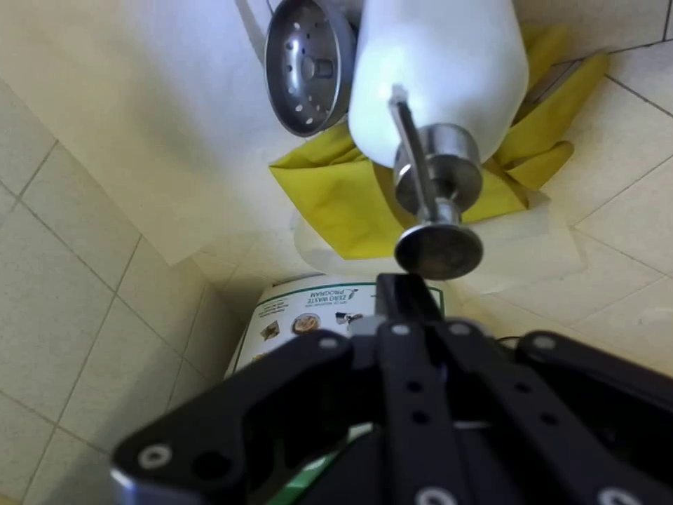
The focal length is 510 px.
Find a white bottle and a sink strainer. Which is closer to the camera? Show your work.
White bottle: at (439, 46), depth ≈ 19.7 cm
Sink strainer: at (311, 41), depth ≈ 31.3 cm
Comparison: 19.7 < 31.3
Answer: white bottle
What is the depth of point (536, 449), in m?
0.080
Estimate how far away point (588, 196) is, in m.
0.397
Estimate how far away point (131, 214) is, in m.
0.443
